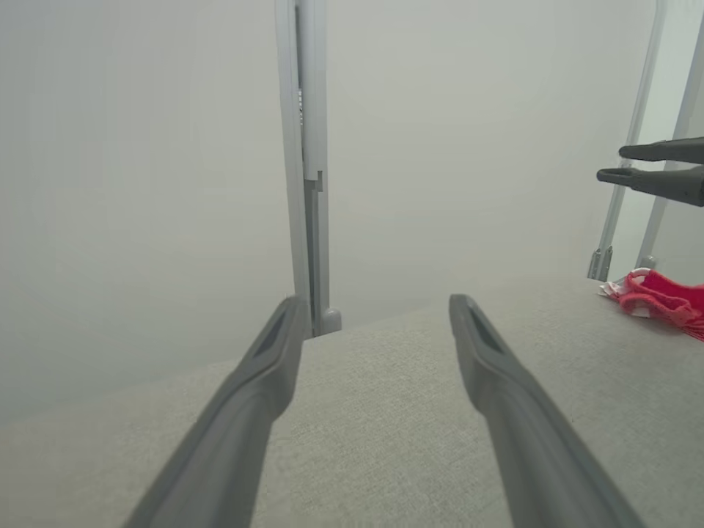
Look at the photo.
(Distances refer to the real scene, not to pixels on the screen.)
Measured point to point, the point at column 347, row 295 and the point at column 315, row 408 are 0.446 m apart.
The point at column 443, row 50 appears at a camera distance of 0.627 m.
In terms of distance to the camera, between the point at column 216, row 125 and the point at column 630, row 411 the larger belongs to the point at column 216, row 125.
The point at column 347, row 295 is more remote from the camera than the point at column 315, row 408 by 0.444 m.
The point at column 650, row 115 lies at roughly 0.911 m from the camera.
